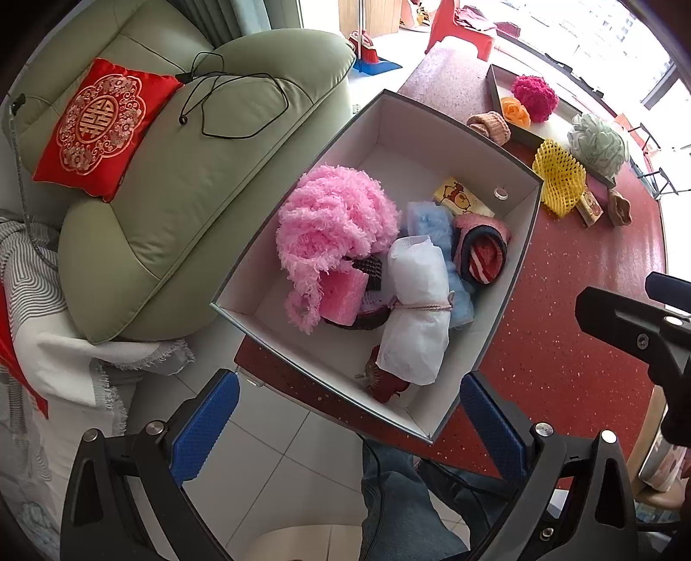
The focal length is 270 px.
Q1. How far into the scene is the white tied roll, counting from the camera?
A1. roughly 8.4 inches

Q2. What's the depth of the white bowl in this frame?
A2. not in view

Q3. Point to the striped roll, then give the depth in inches.
A3. (482, 255), 9.0 inches

Q4. depth from camera for the green armchair at (182, 181)
A4. roughly 17.2 inches

Q5. Can you measure pixel (234, 290) to pixel (331, 189)?
A5. roughly 4.6 inches

